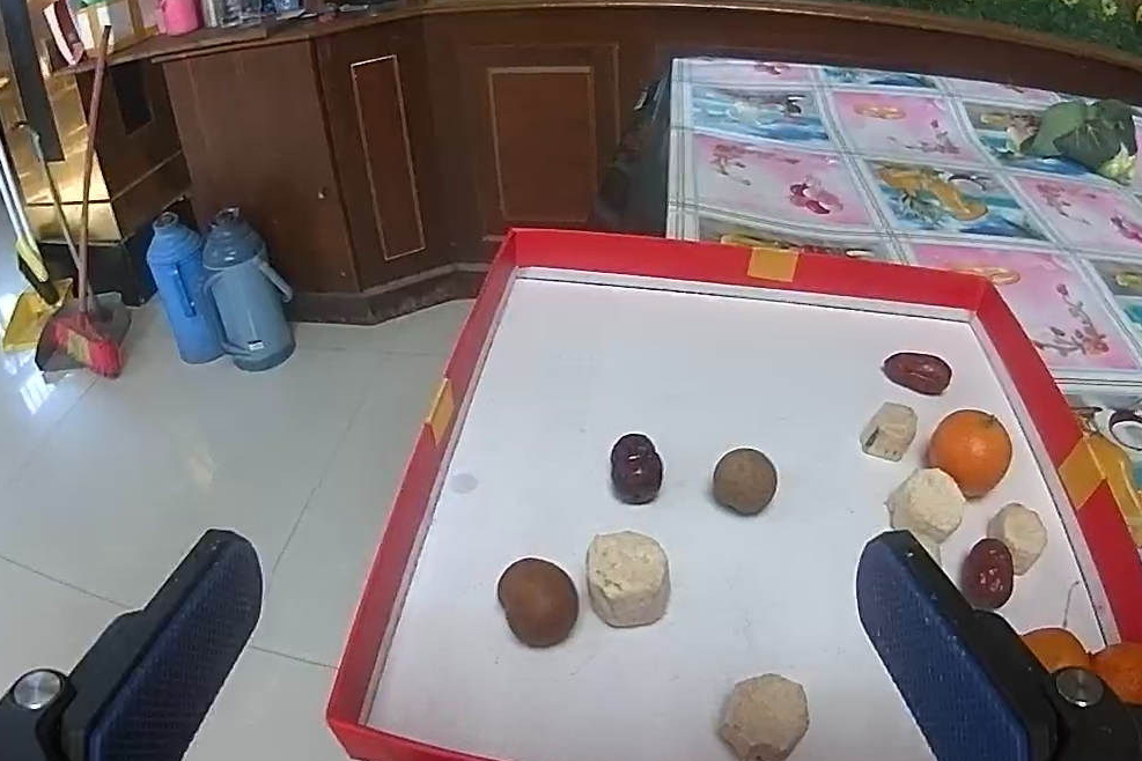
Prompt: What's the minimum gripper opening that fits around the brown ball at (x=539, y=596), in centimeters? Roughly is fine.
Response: 2 centimeters

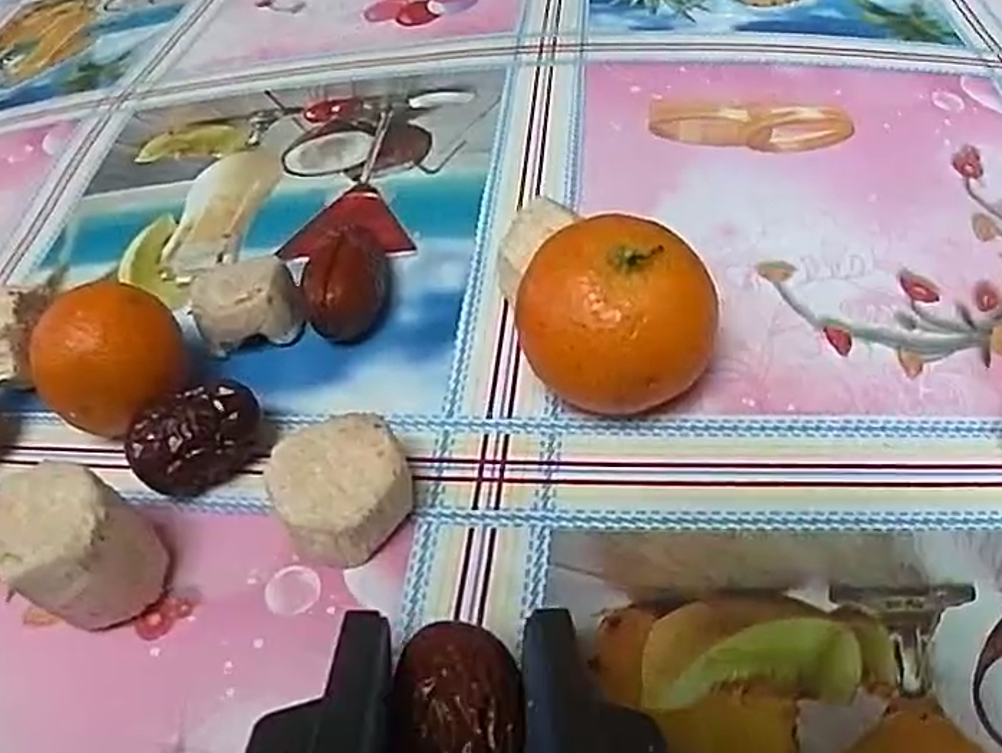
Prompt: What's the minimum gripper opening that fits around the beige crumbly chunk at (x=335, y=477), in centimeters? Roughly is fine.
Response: 2 centimeters

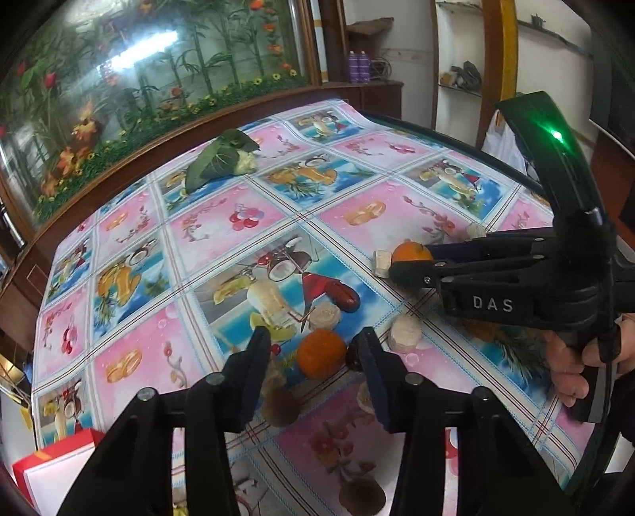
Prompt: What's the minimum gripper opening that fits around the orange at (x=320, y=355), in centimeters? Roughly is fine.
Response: 3 centimeters

